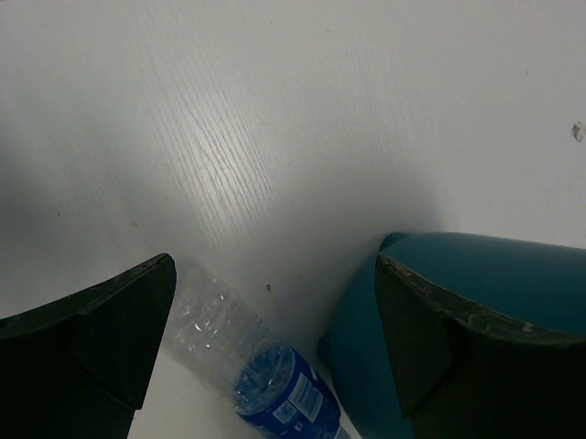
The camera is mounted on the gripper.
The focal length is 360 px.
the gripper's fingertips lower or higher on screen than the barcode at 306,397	higher
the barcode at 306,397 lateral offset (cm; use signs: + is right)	2.1
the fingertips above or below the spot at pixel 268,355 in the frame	above
